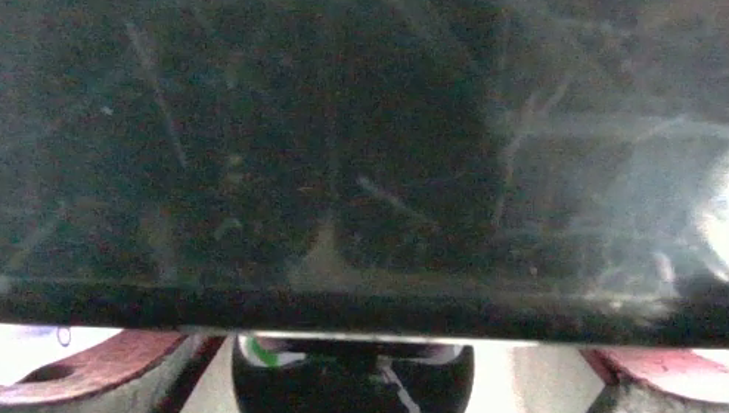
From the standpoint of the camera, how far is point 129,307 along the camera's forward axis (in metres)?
0.068

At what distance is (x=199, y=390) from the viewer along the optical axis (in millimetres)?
87

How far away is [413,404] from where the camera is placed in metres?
0.089

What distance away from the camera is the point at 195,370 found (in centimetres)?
8.7

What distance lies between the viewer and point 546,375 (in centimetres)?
9.5

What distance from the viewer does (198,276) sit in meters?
0.066

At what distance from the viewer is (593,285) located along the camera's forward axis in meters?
0.061

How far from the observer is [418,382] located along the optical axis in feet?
0.293
